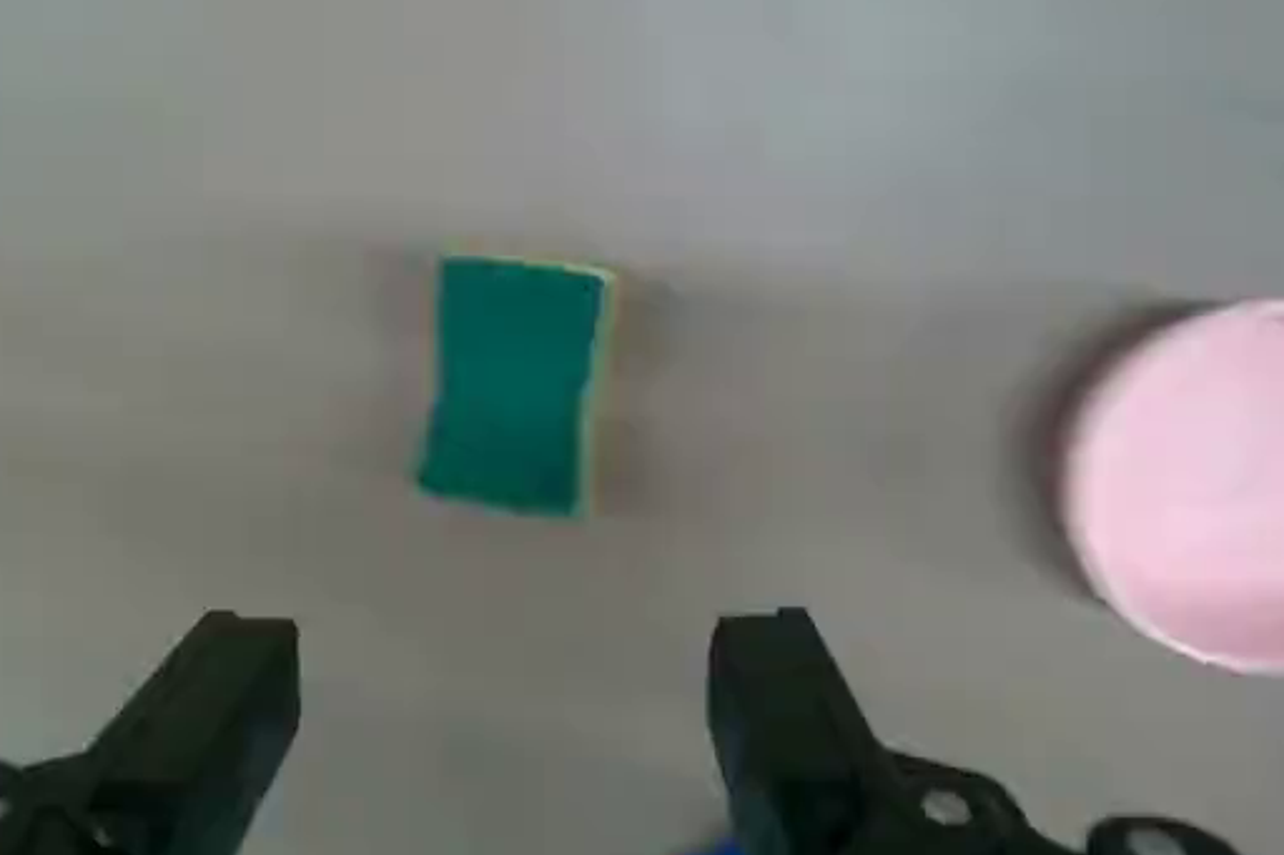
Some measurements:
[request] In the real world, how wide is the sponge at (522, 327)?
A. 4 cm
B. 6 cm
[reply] B
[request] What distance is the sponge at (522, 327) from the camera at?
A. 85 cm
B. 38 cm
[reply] B
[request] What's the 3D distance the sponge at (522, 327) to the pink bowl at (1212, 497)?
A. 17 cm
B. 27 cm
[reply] B
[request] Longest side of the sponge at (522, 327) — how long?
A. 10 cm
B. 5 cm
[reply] A
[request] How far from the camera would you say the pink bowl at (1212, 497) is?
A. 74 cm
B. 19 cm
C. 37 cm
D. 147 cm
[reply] C
